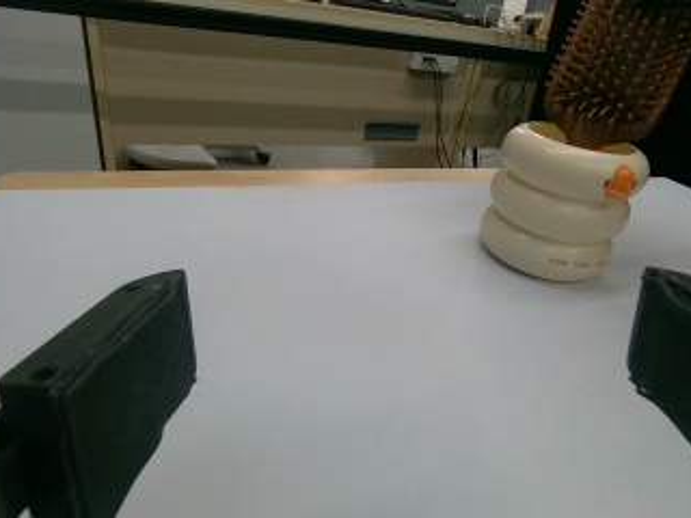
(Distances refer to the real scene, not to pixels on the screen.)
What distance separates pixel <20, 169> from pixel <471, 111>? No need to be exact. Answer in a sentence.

Pixel <20, 169> and pixel <471, 111> sit about 140 centimetres from each other.

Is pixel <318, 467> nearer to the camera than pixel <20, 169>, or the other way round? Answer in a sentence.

When pixel <20, 169> and pixel <318, 467> are compared by distance to the camera, the closer is pixel <318, 467>.

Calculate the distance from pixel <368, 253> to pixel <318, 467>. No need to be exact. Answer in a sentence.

Going straight from pixel <368, 253> to pixel <318, 467> covers 18 centimetres.

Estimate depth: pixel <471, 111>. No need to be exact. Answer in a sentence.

The camera's distance to pixel <471, 111> comes out to 168 centimetres.

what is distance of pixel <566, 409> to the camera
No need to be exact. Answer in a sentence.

The distance between the lens and pixel <566, 409> is 23 centimetres.

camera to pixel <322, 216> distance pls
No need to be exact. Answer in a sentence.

The camera is separated from pixel <322, 216> by 39 centimetres.

